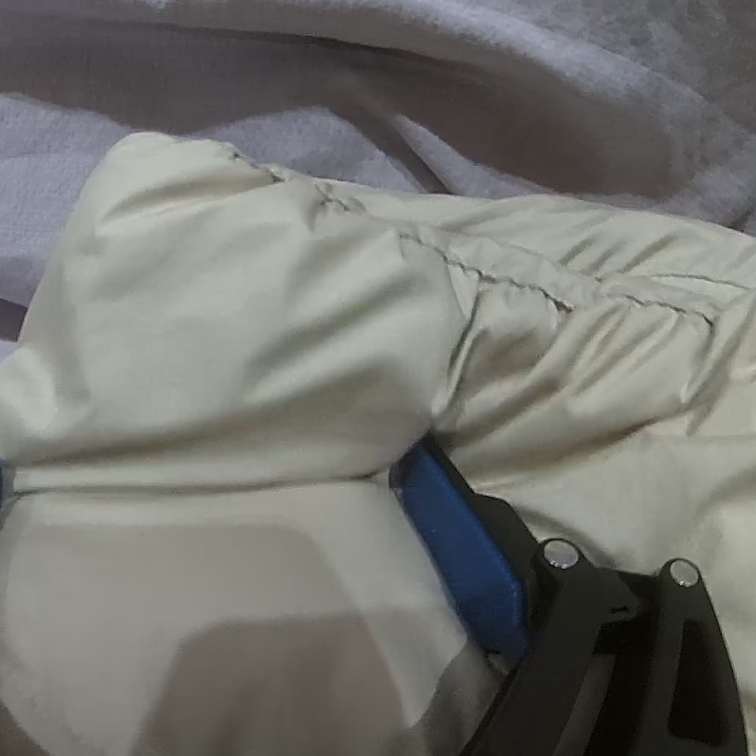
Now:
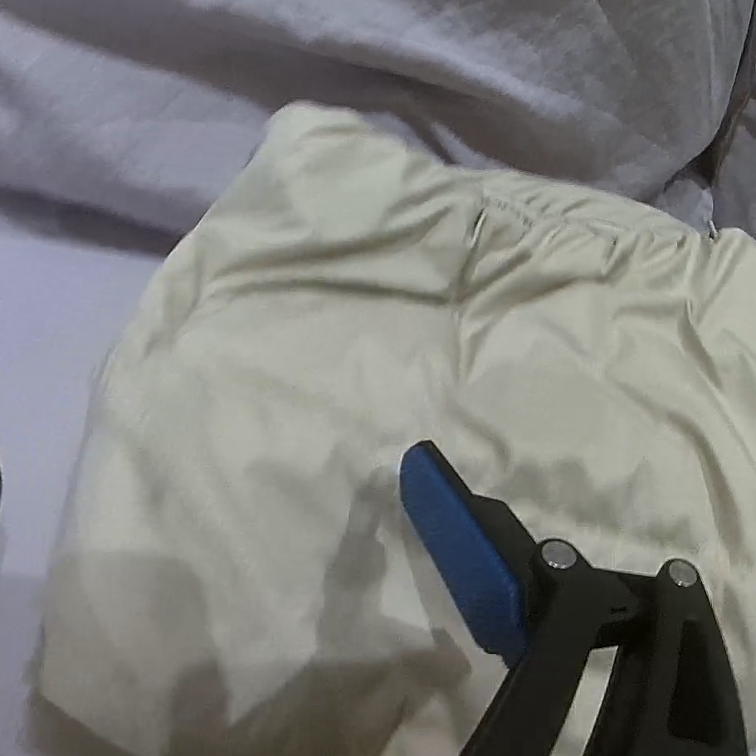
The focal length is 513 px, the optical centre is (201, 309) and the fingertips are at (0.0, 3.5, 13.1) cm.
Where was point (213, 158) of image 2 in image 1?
[48, 211]
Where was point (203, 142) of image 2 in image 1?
[36, 185]
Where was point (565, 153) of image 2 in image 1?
[628, 154]
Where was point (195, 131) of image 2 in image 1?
[20, 175]
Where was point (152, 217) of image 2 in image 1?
out of view
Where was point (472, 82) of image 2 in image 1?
[459, 37]
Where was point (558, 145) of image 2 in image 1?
[617, 142]
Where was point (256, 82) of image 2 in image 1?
[103, 83]
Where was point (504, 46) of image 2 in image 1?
out of view
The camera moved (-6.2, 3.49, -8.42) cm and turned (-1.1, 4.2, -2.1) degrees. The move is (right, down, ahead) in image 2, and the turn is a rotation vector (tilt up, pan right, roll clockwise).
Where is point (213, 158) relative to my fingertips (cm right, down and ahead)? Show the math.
In image 1: (48, 211)
Lens distortion: small
Corrected for the turn = (48, 211) rotated by (1.1, -4.2, 2.1) degrees = (9, 192)
Parallax in x = 9 - 213 = -204 px
Pixels from centre = 9 - 201 = -192 px
Depth = (focal length * move right - pixels from centre * move ahead) / parallax = (513 * (-6.2) - (-192) * (-8.42)) / (-204) = (-3180.6 - 1616.64) / (-204) = -4797.24 / (-204) = 23.5 cm
Right of the camera ~ 0.6 cm
Down from the camera ~ -7.1 cm
Offset = (right, down, depth) - fingertips = (0.6, -7.1, 23.5) - (0.0, 3.5, 13.1) = (0.6, -10.6, 10.4) cm
Would the fingertips close on that exact spot? no
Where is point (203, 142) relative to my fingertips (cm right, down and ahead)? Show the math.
In image 1: (36, 185)
Lens distortion: small
Corrected for the turn = (36, 185) rotated by (1.1, -4.2, 2.1) degrees = (-2, 164)
Parallax in x = -2 - 203 = -205 px
Pixels from centre = -2 - 201 = -203 px
Depth = (focal length * move right - pixels from centre * move ahead) / parallax = (513 * (-6.2) - (-203) * (-8.42)) / (-205) = (-3180.6 - 1709.26) / (-205) = -4889.86 / (-205) = 23.9 cm
Right of the camera ~ 0.1 cm
Down from the camera ~ -8.1 cm
Offset = (right, down, depth) - fingertips = (0.1, -8.1, 23.9) - (0.0, 3.5, 13.1) = (0.1, -11.6, 10.8) cm
Would the fingertips close on that exact spot? no
